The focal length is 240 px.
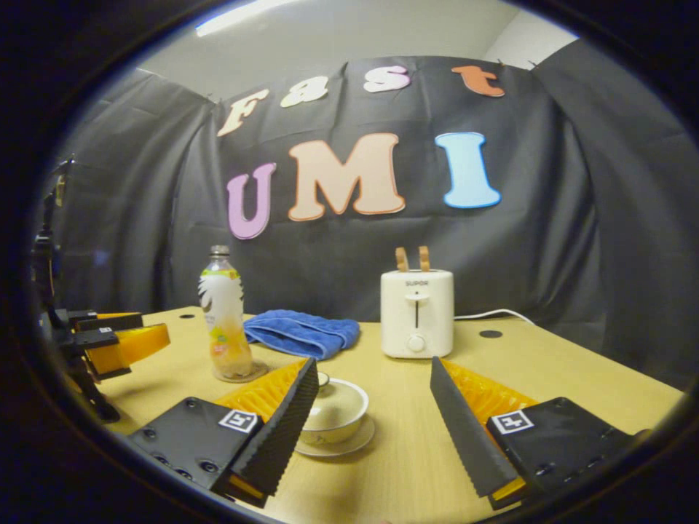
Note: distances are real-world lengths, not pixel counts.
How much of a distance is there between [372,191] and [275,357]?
0.63 meters

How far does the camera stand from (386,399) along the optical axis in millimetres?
258

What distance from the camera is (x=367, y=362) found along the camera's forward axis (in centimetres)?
39.9

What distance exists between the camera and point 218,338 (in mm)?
288

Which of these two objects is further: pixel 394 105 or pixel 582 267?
pixel 394 105

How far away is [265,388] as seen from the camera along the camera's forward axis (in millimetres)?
103

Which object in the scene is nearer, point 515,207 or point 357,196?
point 515,207

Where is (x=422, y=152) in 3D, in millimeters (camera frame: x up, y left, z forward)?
(436, -241, 708)

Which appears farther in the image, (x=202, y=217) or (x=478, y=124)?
(x=202, y=217)

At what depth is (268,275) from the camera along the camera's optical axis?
2.795 ft

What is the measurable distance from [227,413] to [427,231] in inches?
28.34

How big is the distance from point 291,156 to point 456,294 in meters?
0.83

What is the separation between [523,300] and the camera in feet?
1.83

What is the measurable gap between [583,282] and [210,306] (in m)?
0.92

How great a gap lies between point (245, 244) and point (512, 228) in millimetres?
943

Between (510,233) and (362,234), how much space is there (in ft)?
1.53

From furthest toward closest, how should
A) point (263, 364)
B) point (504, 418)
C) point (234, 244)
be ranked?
point (234, 244) → point (263, 364) → point (504, 418)

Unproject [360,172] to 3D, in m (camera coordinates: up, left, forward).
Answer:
(0.354, -0.029, 0.764)

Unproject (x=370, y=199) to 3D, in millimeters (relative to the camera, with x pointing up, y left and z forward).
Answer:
(237, -67, 751)

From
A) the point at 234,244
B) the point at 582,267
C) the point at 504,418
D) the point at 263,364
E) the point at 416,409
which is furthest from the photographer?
the point at 234,244

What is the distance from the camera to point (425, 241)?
2.302 feet

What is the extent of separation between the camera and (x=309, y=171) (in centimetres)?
80.9

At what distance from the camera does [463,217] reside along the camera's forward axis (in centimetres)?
65.7
